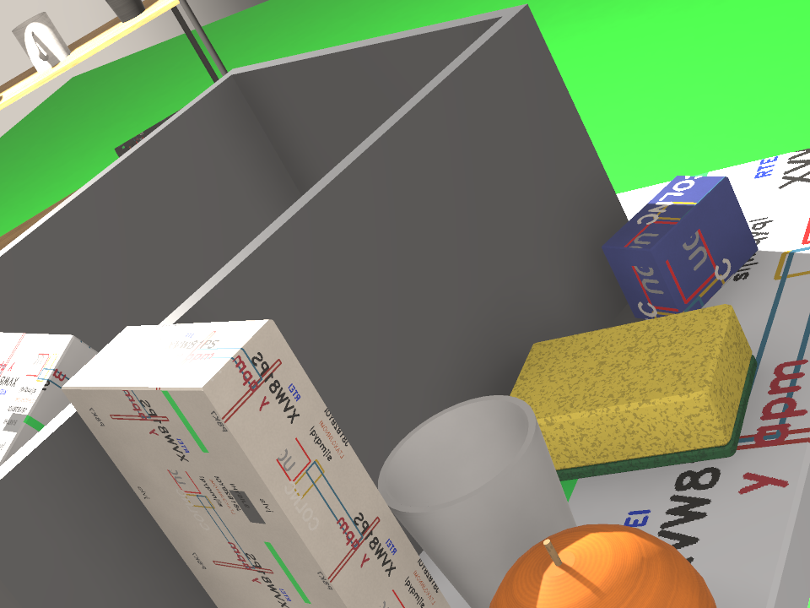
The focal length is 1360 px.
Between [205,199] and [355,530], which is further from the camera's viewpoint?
[205,199]

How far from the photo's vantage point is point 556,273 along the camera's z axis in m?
0.70

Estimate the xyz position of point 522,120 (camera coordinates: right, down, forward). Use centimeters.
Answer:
(6.0, -9.3, 68.7)

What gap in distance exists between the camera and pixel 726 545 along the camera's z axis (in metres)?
0.55

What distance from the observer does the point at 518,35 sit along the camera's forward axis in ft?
2.25

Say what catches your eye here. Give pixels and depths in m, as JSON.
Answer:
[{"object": "box", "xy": [681, 247], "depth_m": 0.690}, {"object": "sponge", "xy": [641, 393], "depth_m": 0.597}]

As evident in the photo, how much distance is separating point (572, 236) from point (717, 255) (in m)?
0.08

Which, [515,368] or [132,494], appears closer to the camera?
[132,494]

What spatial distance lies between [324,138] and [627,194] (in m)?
0.19

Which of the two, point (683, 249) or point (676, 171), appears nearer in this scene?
point (683, 249)

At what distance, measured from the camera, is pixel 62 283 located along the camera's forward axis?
79.0cm

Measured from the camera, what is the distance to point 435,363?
647 millimetres

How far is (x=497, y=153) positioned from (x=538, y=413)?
0.14 m

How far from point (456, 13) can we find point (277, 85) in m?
3.61

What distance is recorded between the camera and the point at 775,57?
9.434 ft

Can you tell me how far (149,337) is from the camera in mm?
511

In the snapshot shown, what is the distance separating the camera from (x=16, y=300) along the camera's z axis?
2.530ft

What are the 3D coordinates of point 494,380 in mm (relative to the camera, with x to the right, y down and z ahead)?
(44, 38, 673)
